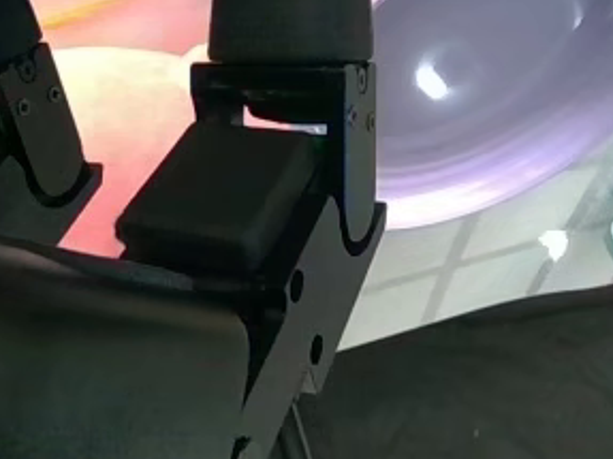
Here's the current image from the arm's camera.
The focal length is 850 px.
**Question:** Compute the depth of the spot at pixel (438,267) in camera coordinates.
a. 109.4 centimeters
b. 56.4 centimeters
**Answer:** b. 56.4 centimeters

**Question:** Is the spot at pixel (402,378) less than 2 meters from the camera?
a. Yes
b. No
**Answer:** a. Yes

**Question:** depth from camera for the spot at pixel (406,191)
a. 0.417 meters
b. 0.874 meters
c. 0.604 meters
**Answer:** a. 0.417 meters

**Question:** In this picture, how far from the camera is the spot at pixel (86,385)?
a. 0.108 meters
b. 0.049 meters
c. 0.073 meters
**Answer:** c. 0.073 meters

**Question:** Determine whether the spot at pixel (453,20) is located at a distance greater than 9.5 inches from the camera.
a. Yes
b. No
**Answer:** a. Yes

